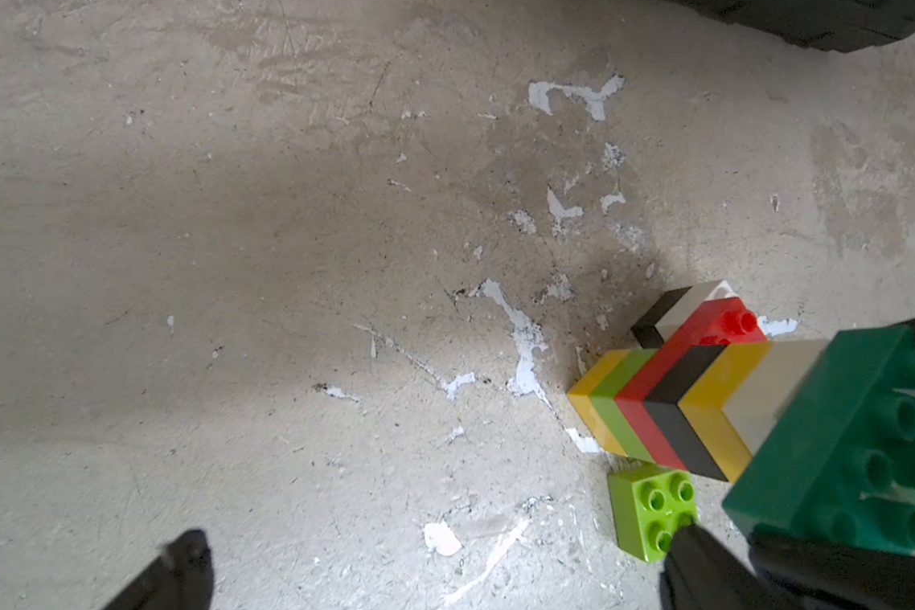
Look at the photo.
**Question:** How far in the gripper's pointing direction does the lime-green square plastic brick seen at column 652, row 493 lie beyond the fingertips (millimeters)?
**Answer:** 104 millimeters.

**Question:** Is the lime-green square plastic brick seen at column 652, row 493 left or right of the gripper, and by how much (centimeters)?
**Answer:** Right 8.8 centimeters.

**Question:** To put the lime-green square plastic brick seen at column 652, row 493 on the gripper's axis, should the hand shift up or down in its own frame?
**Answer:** Down.

